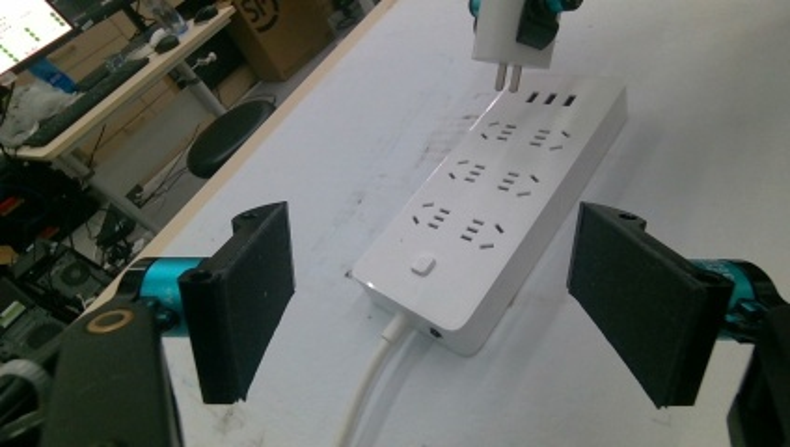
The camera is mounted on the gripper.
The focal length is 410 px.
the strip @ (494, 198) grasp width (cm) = 9.1
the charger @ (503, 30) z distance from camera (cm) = 22.5
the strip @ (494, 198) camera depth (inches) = 9.8
